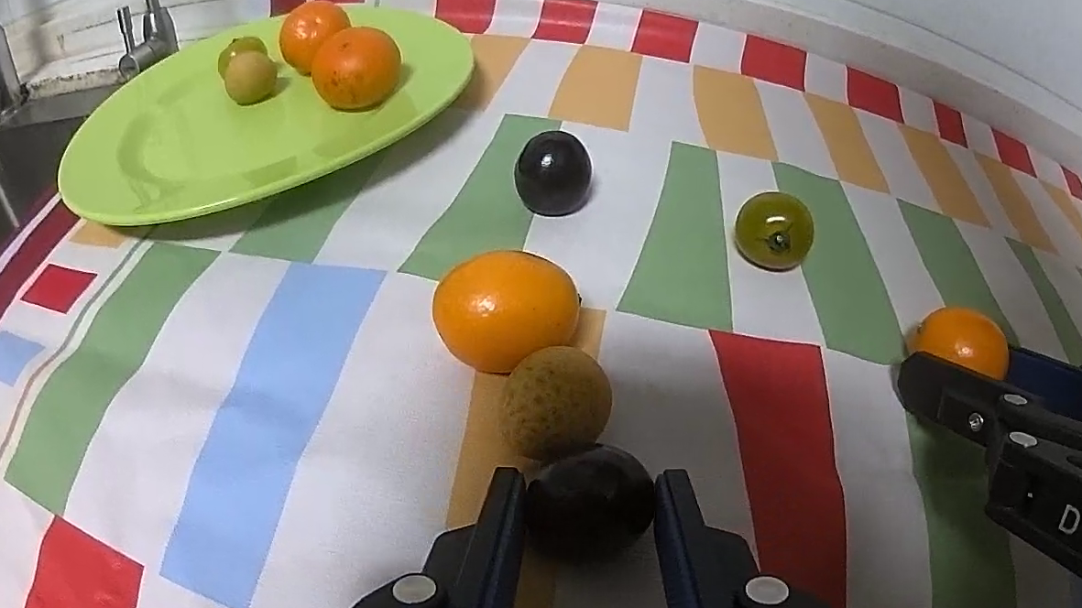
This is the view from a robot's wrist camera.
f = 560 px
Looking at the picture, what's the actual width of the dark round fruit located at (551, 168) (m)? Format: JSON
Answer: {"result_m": 0.027}
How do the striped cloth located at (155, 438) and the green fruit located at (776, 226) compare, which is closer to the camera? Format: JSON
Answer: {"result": "striped cloth"}
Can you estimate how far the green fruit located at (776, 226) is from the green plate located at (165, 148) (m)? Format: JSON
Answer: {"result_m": 0.271}
